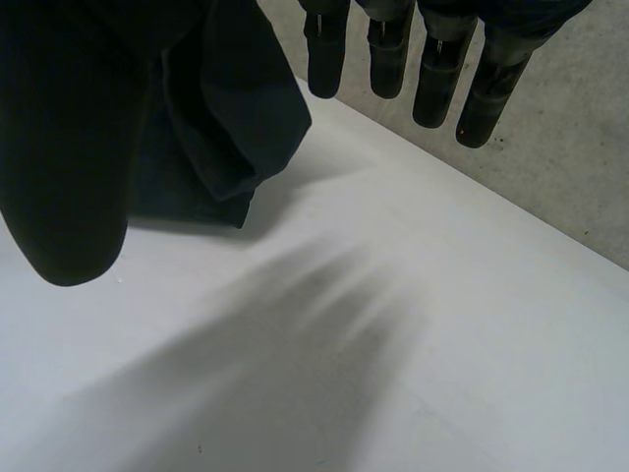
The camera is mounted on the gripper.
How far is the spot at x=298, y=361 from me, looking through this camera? 18.9 centimetres
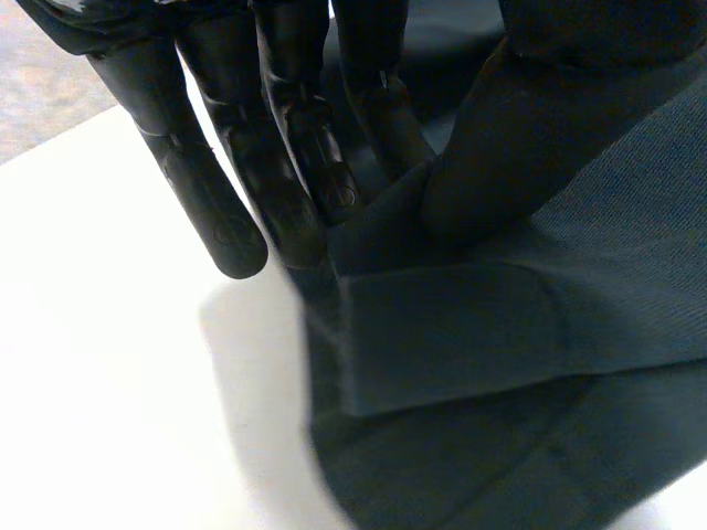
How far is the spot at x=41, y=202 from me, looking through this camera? 38.9 centimetres
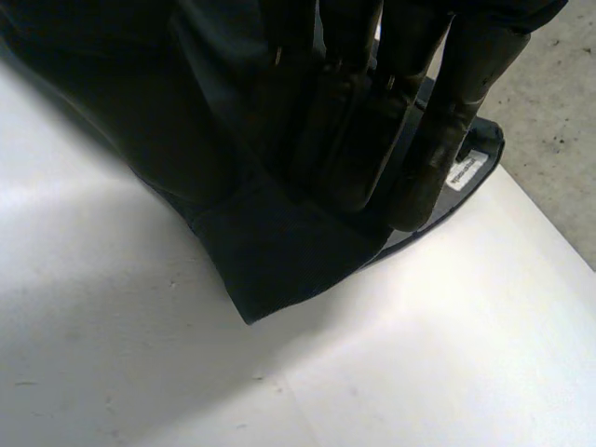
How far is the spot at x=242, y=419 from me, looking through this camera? 11.1 centimetres
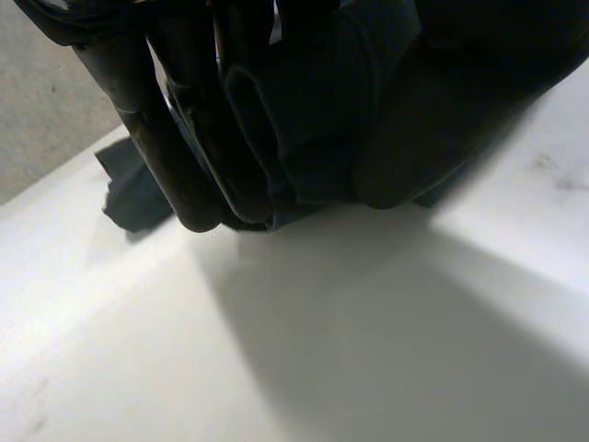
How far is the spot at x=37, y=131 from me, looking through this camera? 59.8 centimetres
